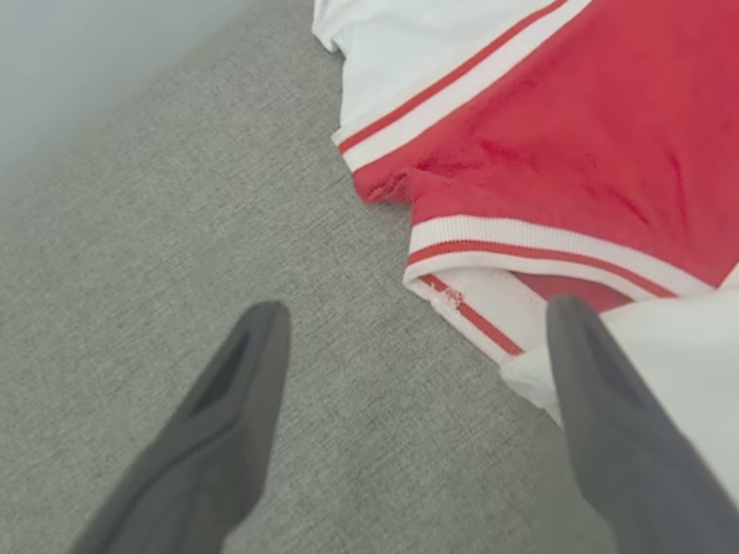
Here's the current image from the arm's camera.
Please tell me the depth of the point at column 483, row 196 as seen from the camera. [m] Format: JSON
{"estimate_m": 0.209}
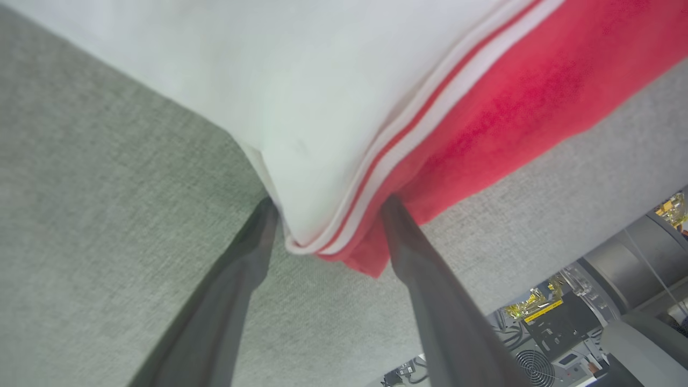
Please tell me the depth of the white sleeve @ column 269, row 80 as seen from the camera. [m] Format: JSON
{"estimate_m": 0.073}
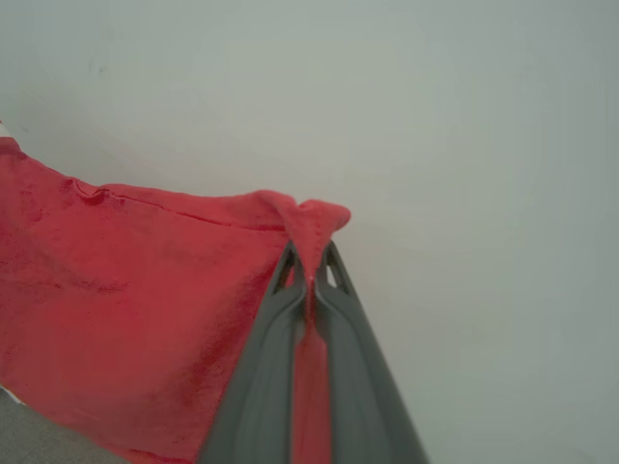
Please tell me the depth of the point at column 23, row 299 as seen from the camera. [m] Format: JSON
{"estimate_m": 0.220}
